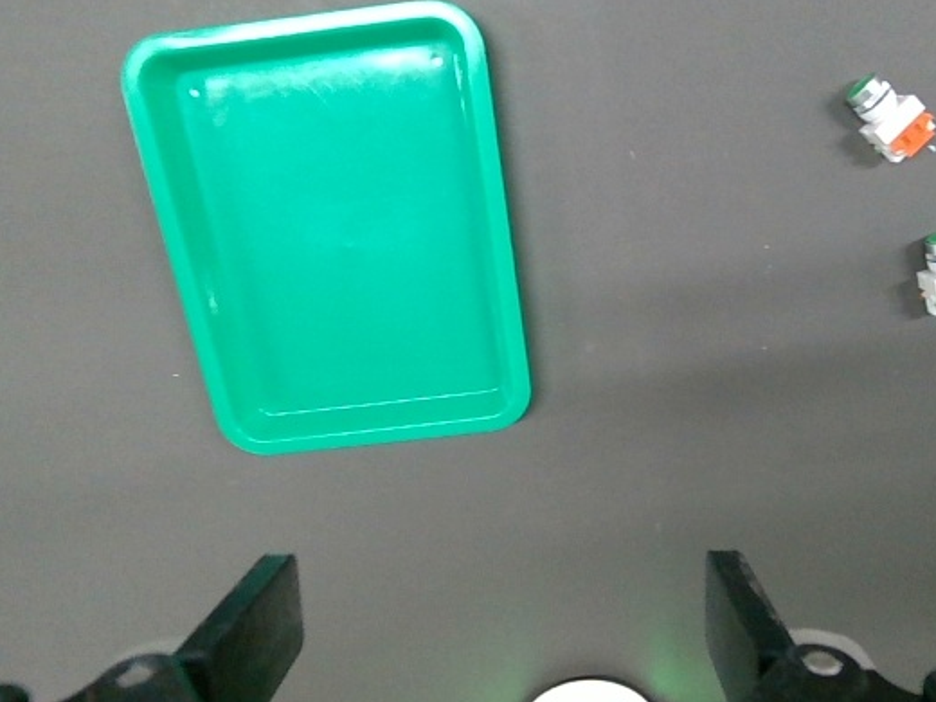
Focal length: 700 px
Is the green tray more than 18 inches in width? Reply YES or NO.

NO

